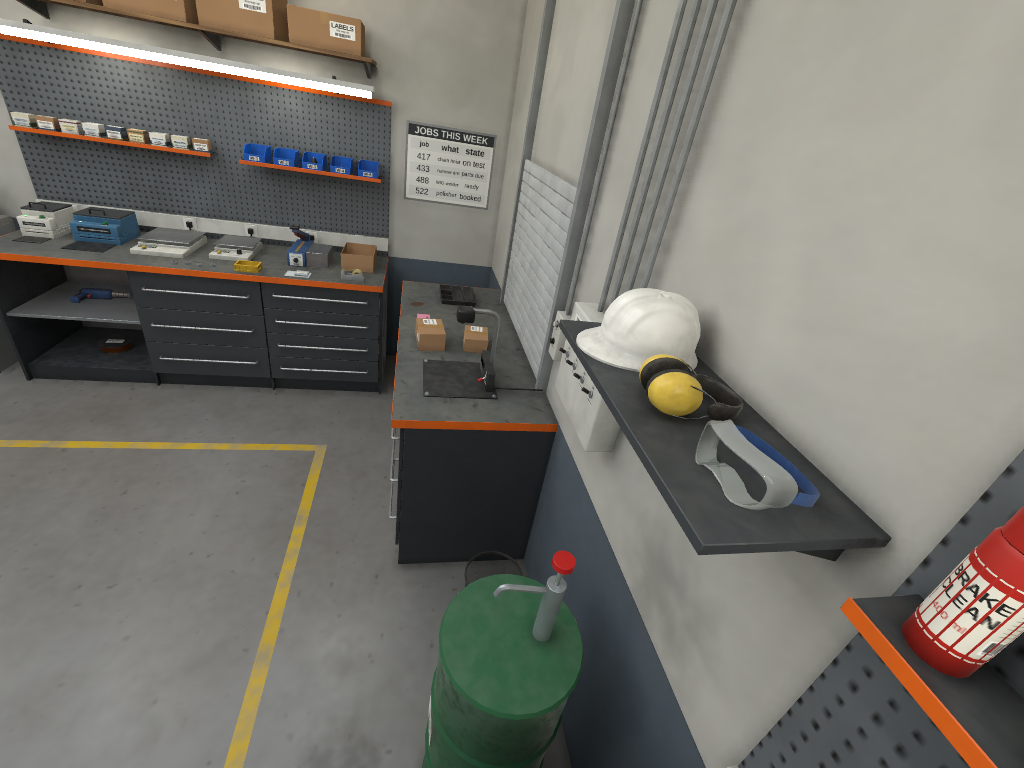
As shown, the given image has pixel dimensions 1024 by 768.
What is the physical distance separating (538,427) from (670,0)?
1500 millimetres

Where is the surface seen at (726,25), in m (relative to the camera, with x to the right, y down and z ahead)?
(0.462, -0.772, 0.998)

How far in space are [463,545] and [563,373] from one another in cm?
116.1

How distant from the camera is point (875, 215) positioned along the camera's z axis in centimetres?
69.1

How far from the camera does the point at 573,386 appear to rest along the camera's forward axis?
5.276ft

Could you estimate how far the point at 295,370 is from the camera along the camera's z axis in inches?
133.43

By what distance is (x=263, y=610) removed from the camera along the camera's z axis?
6.712ft

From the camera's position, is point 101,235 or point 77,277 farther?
point 77,277

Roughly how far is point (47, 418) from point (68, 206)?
4.621 feet

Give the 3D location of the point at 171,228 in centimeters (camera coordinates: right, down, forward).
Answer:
(-245.5, -112.1, 334.1)

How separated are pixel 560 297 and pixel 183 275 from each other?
2.481 meters

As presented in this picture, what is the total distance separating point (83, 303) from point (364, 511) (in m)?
2.511

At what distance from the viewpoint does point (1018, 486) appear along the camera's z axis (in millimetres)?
502

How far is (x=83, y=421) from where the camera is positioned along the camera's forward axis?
2.873 m

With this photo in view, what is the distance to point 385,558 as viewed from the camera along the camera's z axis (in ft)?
7.774

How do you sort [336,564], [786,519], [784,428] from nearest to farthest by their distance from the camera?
[786,519] → [784,428] → [336,564]

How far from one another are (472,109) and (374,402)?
224.7 cm

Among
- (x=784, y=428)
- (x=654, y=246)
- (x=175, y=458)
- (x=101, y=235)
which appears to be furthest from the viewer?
(x=101, y=235)

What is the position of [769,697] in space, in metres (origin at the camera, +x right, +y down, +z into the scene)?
(0.469, 0.571, 0.843)

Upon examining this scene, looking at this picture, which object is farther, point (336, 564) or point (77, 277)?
point (77, 277)

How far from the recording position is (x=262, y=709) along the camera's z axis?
5.675 feet

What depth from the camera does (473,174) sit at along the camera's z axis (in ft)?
11.568

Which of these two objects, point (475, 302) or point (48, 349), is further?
point (48, 349)
